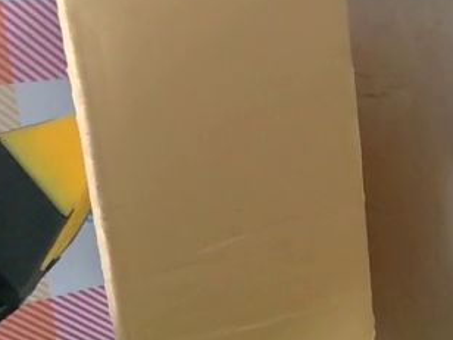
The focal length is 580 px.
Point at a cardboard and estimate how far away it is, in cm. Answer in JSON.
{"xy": [208, 47], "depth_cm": 8.1}
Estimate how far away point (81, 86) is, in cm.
7.7
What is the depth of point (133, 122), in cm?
8.0
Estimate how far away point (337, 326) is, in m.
0.10
